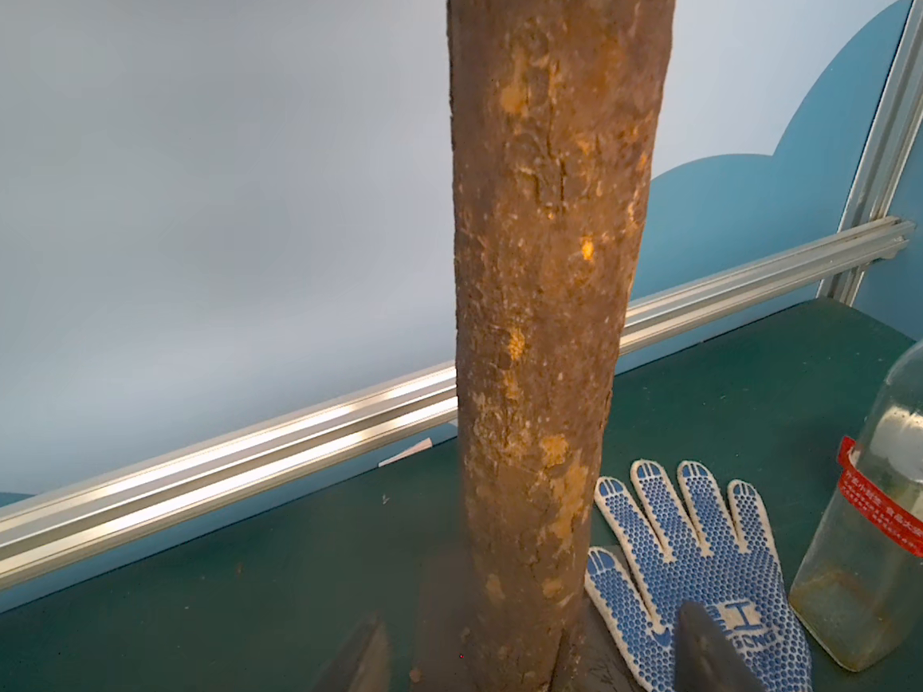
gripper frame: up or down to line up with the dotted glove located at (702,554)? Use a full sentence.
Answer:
In the tool frame, the vertical direction toward the dotted glove located at (702,554) is down.
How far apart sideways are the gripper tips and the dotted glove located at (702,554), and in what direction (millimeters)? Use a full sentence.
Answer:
The TCP must translate sideways to align with the dotted glove located at (702,554), by 117 millimeters right.
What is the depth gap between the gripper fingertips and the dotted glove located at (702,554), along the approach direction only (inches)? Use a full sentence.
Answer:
To be level with the dotted glove located at (702,554), the gripper must still advance 8 inches.
